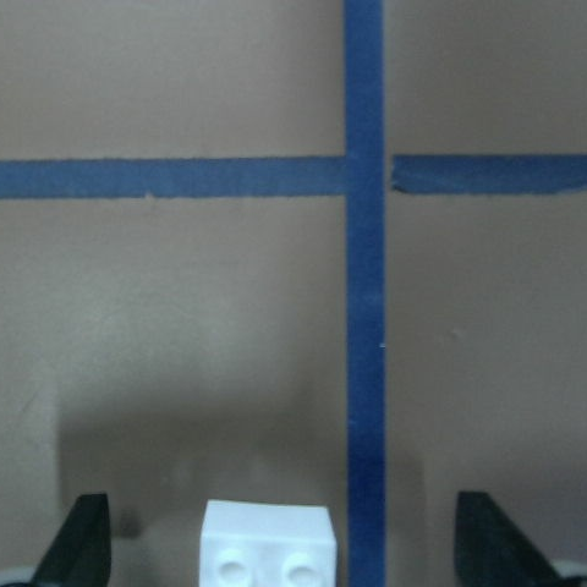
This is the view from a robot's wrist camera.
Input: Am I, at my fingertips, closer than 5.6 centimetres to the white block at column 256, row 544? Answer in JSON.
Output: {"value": true}
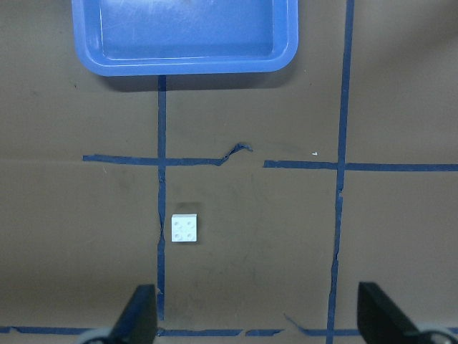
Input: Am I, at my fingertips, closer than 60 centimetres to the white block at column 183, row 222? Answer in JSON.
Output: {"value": true}
